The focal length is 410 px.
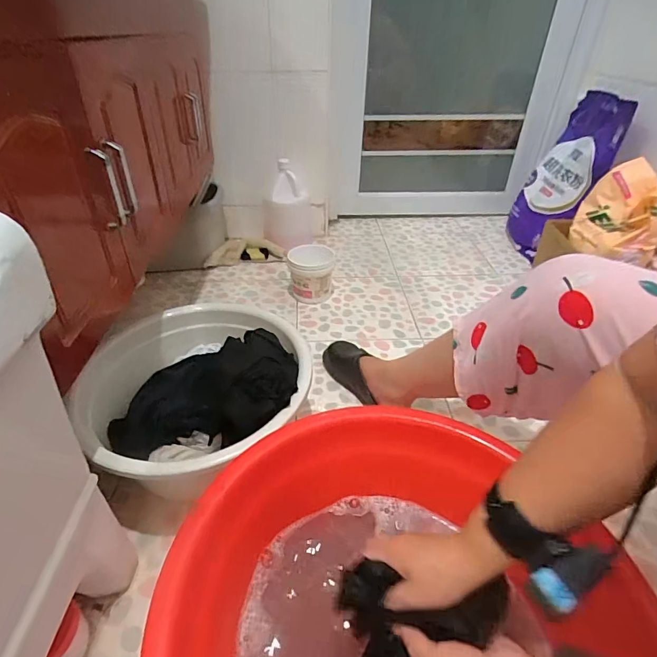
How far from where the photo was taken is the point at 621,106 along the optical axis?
1.038 meters

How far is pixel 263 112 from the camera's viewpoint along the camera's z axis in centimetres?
124.7

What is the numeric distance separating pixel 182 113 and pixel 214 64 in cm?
36.3

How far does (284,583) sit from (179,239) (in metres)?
0.945

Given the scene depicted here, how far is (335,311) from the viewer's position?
1.087 metres

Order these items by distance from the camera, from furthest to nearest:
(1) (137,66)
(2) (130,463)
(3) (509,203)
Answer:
(3) (509,203) → (1) (137,66) → (2) (130,463)

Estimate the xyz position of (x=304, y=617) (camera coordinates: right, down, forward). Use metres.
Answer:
(-0.030, 0.350, 0.509)

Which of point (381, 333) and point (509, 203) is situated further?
point (509, 203)

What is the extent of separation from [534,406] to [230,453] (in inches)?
16.39

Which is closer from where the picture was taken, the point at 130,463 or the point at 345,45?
the point at 130,463

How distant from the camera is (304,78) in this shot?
113.1 cm

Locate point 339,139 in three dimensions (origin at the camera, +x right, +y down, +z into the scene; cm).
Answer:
(3.6, -63.5, 135.6)

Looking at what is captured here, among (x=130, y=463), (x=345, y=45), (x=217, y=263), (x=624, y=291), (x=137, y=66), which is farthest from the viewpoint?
(x=217, y=263)

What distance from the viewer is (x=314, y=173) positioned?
1.328 meters

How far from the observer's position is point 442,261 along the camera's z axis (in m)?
1.288

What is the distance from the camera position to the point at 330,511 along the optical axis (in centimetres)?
60.9

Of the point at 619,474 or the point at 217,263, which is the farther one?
the point at 217,263

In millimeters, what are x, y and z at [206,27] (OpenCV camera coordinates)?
(-338, -832, 1089)

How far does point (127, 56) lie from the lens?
0.669 m

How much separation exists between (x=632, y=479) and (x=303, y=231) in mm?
1228

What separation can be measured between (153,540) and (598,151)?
141.6cm

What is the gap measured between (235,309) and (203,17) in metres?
0.852

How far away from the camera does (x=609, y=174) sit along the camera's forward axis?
101.5 centimetres
